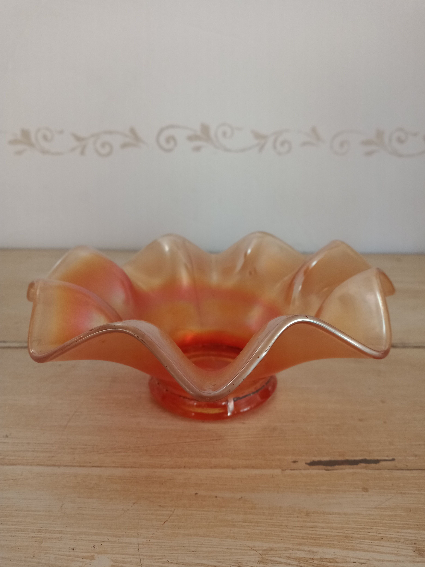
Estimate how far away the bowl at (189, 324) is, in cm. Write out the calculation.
Opposite edges: (27, 334), (390, 324)
True size ~ 22.4 cm
Size in pixels = sqrt((390 - 27)**2 + (334 - 324)**2) = 363 px
Focal length ~ 440 px
Depth = focal length * true size / size in pixels = 440 * 22.4 / 363 = 27.2 cm
